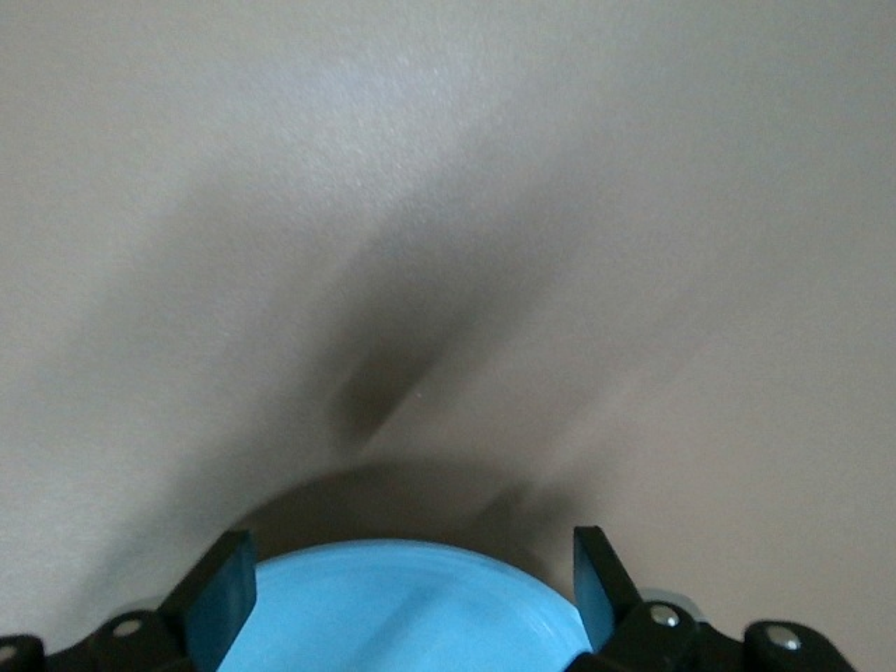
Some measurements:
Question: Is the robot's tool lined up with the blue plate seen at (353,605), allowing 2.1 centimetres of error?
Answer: no

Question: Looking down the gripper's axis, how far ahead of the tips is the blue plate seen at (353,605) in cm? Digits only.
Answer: 2.2

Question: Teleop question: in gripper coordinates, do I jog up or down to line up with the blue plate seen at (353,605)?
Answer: down

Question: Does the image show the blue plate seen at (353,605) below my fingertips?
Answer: yes

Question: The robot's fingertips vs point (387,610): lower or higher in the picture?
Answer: higher

